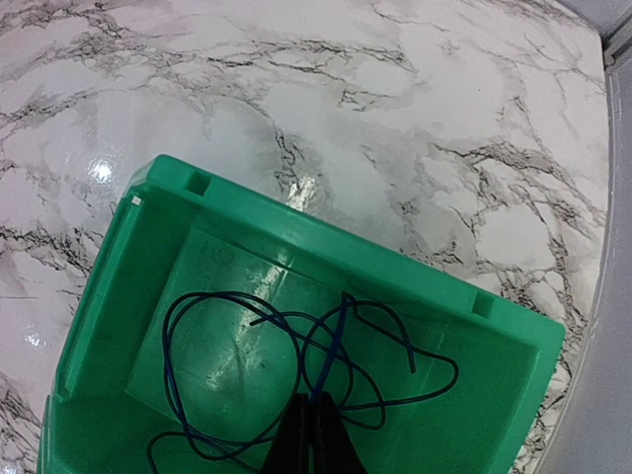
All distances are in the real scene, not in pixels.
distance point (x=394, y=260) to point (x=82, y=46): 274 millimeters
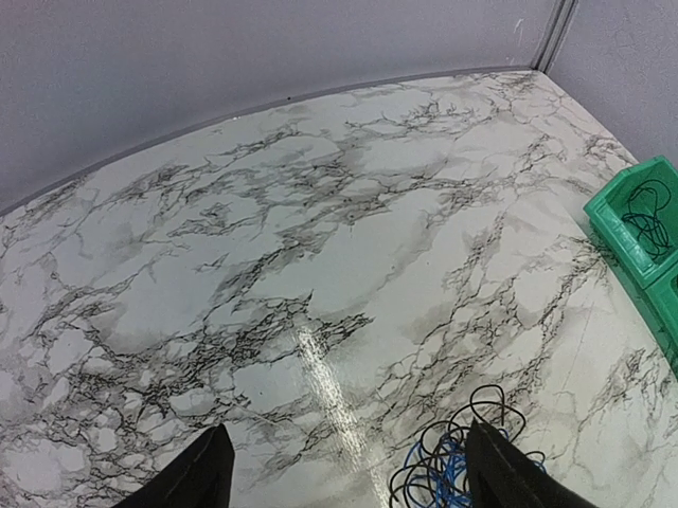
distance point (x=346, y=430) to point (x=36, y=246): 408 millimeters
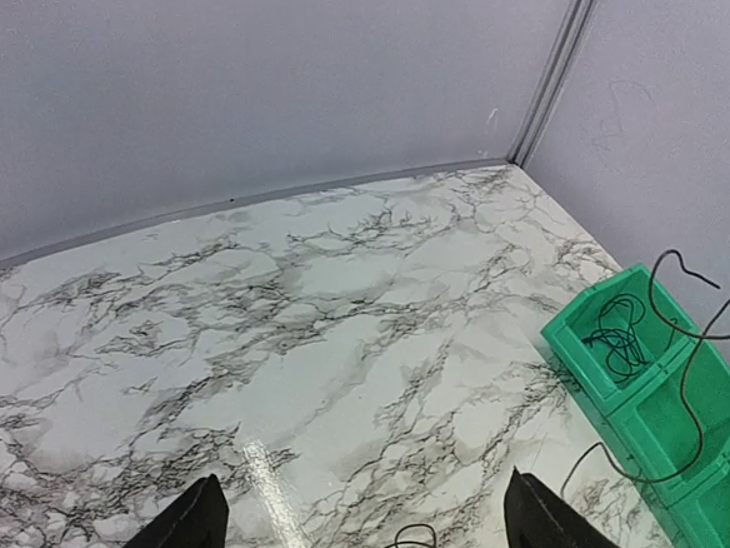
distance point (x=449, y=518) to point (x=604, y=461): 185 millimeters
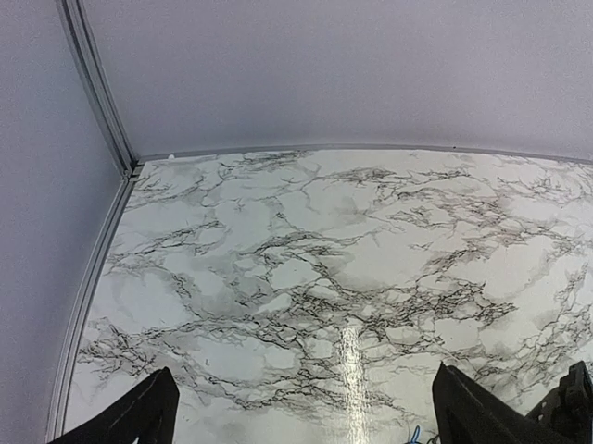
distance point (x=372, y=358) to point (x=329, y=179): 273 millimeters
